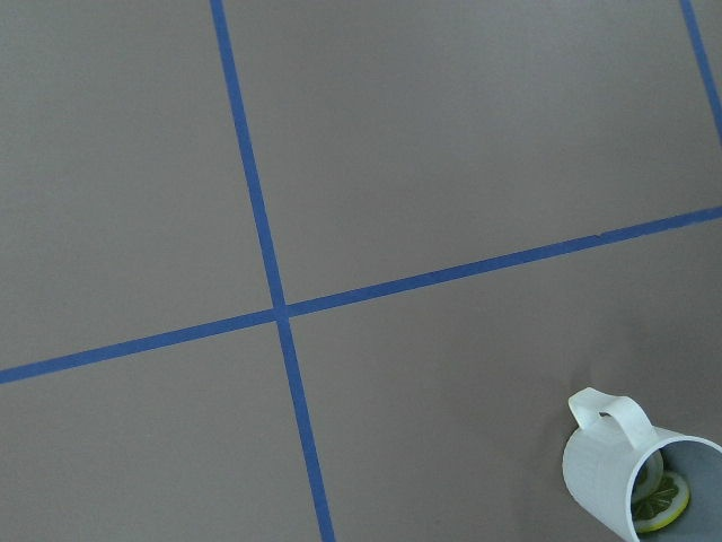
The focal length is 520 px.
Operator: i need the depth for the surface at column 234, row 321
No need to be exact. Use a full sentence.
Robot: The surface at column 234, row 321 lies at roughly 41 centimeters from the camera.
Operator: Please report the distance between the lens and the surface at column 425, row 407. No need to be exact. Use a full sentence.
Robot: Along the camera's viewing axis, the surface at column 425, row 407 is 41 centimeters out.
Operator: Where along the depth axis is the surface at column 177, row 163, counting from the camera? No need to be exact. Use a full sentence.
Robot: In this image, the depth of the surface at column 177, row 163 is roughly 42 centimeters.
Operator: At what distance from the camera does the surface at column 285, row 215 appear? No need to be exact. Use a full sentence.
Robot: The camera is separated from the surface at column 285, row 215 by 42 centimeters.
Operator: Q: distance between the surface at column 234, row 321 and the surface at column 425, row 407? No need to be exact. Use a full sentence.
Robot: Between the surface at column 234, row 321 and the surface at column 425, row 407, the distance is 16 centimeters.
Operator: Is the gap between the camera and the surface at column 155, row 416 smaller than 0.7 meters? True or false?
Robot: true
